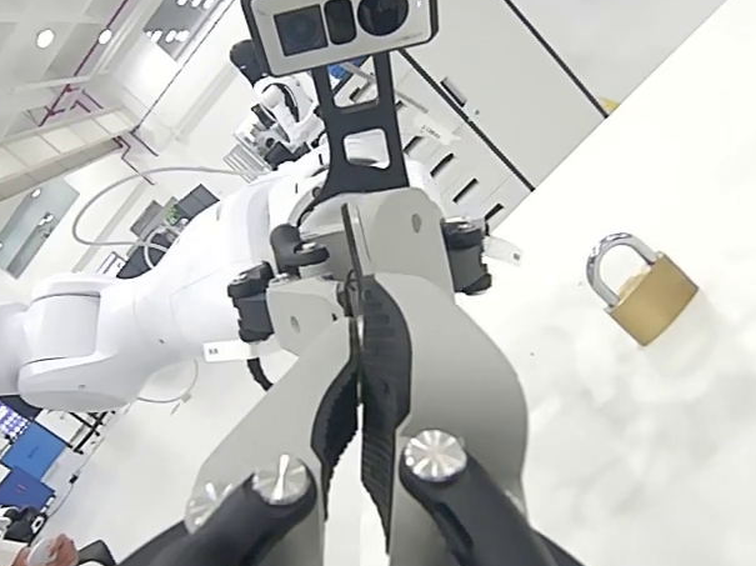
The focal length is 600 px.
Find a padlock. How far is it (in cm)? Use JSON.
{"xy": [650, 301], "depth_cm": 32.9}
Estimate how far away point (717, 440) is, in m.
0.263
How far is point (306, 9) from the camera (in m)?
0.213
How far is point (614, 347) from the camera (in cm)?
36.2
